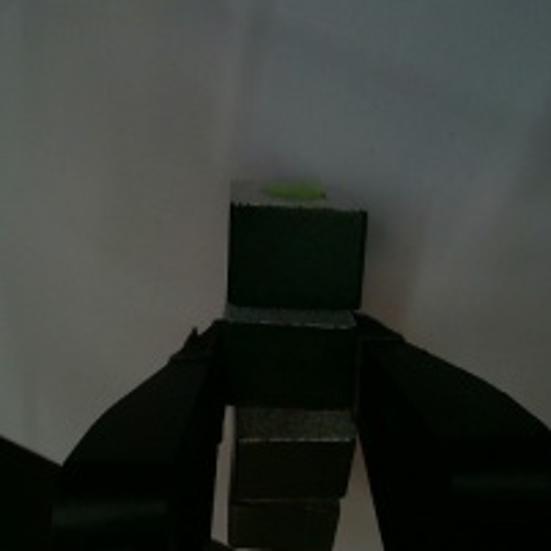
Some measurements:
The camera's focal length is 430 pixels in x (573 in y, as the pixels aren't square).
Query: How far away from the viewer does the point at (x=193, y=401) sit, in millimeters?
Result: Roughly 90 mm
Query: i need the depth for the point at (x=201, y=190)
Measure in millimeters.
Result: Roughly 170 mm
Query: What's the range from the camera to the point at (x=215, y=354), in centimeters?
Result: Roughly 11.4 cm
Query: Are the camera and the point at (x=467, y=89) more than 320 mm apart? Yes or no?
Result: No
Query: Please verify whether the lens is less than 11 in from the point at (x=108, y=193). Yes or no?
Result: Yes
